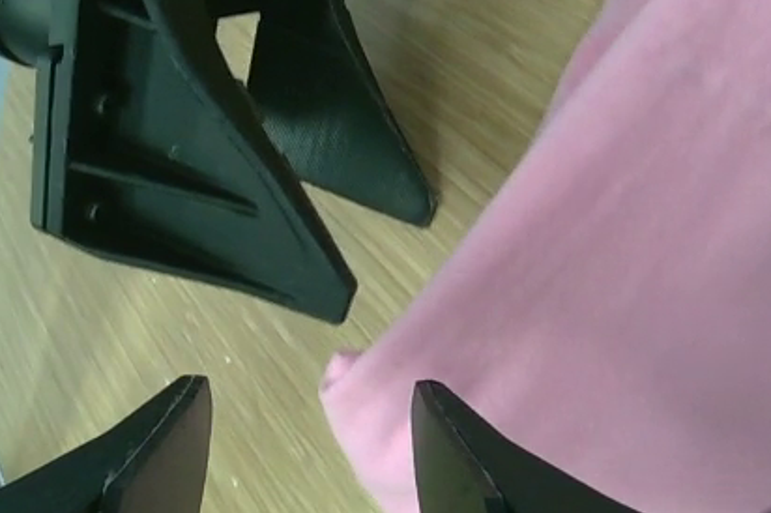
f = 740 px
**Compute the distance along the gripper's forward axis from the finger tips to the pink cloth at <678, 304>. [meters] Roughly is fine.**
0.04

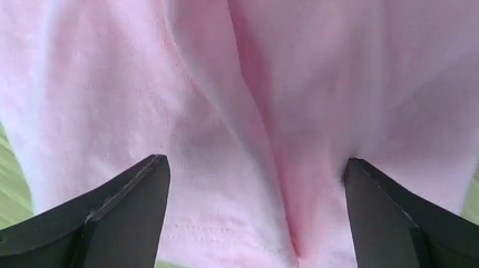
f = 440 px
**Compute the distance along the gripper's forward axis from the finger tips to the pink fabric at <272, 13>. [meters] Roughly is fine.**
0.03

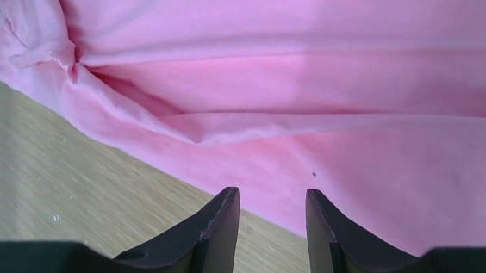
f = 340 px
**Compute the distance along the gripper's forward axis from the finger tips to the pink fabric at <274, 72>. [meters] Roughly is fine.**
0.12

